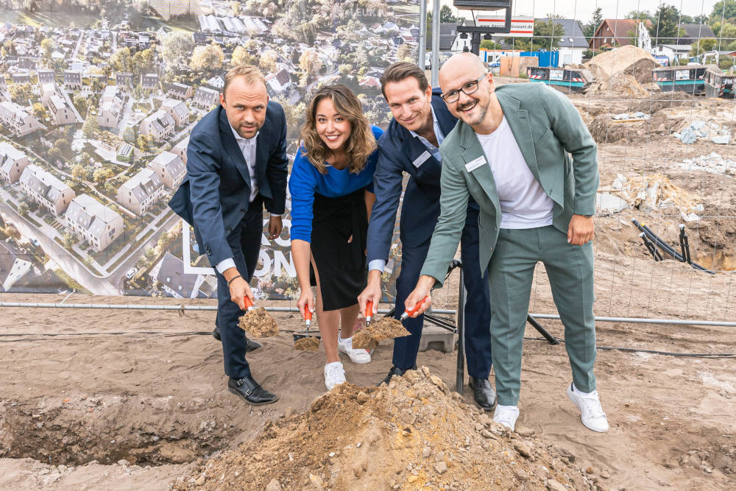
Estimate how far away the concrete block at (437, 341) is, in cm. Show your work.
Edge pixels: (420, 339), (455, 339)
Real size ≈ 25.7 cm
Size in pixels = 455 - 420 = 35 px
Focal length ≈ 580 px
Depth = focal length * real size / size in pixels = 580 * 25.7 / 35 = 425.9 cm
